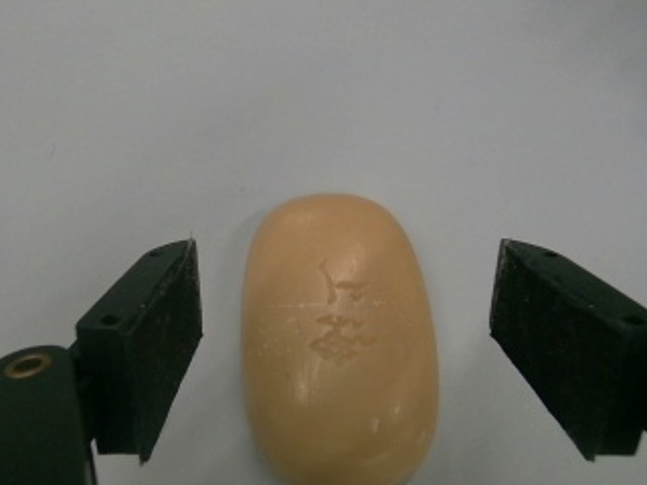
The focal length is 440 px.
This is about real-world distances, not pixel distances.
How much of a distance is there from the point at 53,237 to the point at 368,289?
0.380 feet

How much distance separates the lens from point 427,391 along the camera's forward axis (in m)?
0.12

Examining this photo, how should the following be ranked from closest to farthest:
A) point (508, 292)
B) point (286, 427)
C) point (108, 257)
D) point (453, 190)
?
point (508, 292) < point (286, 427) < point (108, 257) < point (453, 190)

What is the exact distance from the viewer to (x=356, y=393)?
11.7 cm

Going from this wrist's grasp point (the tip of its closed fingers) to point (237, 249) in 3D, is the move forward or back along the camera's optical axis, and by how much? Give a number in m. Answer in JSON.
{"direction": "forward", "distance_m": 0.044}

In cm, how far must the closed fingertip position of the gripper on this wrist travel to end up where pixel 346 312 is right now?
2.0

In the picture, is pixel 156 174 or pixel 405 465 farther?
pixel 156 174

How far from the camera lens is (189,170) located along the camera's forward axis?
171mm

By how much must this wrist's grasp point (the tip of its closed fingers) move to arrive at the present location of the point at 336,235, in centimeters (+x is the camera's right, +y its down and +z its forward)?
(0.0, -0.9, 2.4)

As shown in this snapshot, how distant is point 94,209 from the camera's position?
0.526 feet

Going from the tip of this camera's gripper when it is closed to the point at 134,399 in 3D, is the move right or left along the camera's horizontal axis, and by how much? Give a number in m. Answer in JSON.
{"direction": "left", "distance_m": 0.033}

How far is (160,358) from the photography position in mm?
75

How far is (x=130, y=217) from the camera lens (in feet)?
0.52

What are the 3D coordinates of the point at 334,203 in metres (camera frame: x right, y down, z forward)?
(0.003, -0.013, 0.143)

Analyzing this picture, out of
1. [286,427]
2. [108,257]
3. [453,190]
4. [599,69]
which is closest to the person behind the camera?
[286,427]

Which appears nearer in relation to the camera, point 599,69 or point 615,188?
point 615,188

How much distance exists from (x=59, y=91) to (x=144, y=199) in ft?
0.24

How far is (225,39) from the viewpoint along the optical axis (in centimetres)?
20.6

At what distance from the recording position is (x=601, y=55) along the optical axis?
8.51 inches

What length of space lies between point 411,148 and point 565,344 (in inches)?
4.68

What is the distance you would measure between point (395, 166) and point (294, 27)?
0.304 ft

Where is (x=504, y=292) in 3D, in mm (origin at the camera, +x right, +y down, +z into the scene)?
(38, 11, 96)

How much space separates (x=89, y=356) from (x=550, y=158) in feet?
0.61

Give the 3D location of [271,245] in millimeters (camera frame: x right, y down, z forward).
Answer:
(-16, 1, 137)

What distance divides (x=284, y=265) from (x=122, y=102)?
0.11 m

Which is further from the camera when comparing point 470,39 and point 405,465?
point 470,39

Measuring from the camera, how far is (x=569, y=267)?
3.37 inches
